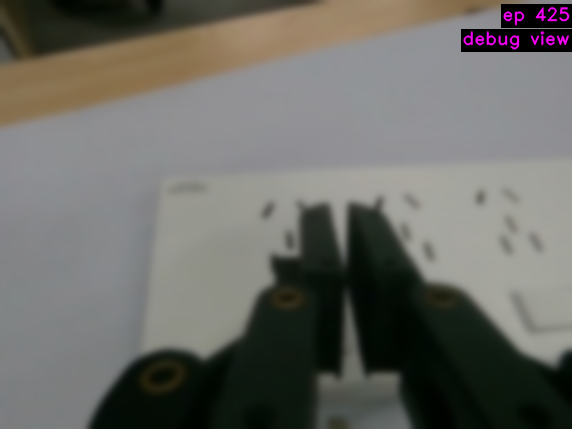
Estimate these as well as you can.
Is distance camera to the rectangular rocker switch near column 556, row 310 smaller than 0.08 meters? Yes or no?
no
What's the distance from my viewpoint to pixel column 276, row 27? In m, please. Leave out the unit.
0.320
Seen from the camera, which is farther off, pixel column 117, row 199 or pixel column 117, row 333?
pixel column 117, row 199
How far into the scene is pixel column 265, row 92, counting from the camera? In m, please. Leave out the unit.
0.233
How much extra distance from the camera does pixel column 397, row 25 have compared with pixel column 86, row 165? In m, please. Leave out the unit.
0.139
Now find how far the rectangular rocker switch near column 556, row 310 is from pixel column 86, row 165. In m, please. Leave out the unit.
0.208
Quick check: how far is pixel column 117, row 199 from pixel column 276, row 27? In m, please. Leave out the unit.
0.215
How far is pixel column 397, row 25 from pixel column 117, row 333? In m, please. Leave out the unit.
0.322
